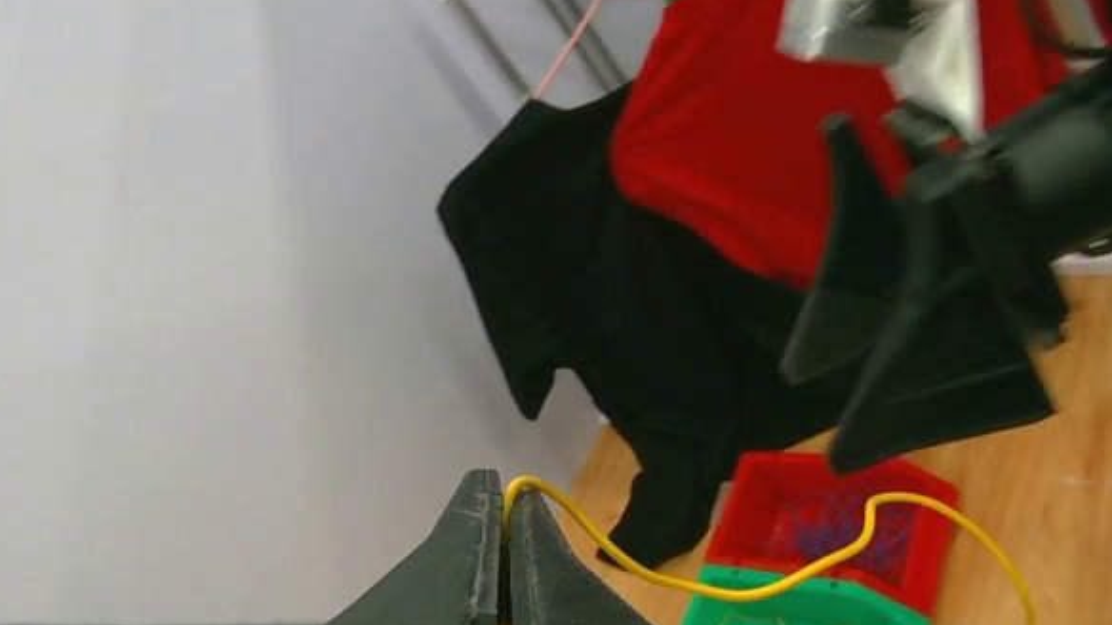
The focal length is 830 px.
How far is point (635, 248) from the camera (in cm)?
79.9
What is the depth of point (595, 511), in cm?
97.6
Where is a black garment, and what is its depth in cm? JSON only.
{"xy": [610, 298], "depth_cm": 80.7}
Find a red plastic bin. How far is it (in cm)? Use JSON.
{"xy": [794, 507], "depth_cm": 79.5}
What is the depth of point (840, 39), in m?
0.28
